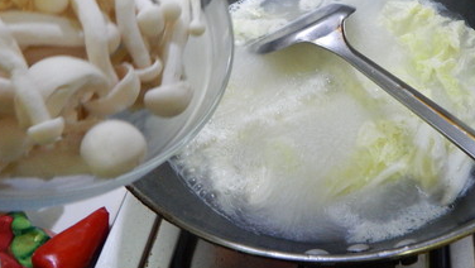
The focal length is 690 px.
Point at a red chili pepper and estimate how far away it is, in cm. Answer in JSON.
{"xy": [70, 253], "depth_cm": 44.4}
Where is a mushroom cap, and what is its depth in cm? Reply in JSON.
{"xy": [66, 81], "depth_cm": 26.4}
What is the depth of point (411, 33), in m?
0.511
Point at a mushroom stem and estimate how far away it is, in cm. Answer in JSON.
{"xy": [9, 63], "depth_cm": 25.9}
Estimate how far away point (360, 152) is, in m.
0.442
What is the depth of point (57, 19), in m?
0.278
